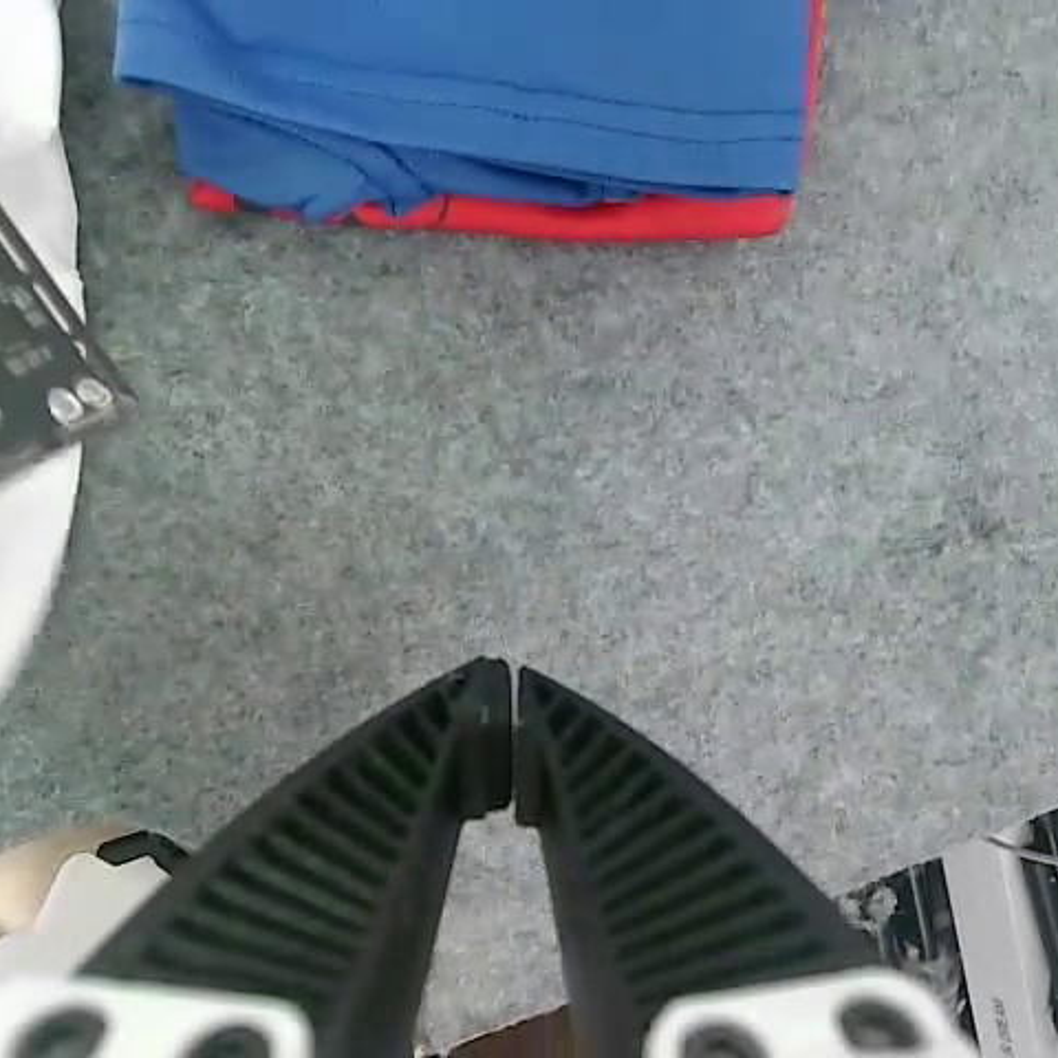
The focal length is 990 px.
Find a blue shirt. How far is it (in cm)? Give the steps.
Position in the image: (474, 69)
Edges: (177, 121), (812, 121)
Apparent size = 812 − 177 = 635 px
Actual size ≈ 14.5 cm
Distance = focal length × actual size / apparent size = 990 × 14.5 / 635 = 22.6 cm
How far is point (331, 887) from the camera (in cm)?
8.9
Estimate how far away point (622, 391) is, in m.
0.277
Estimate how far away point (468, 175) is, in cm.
23.1
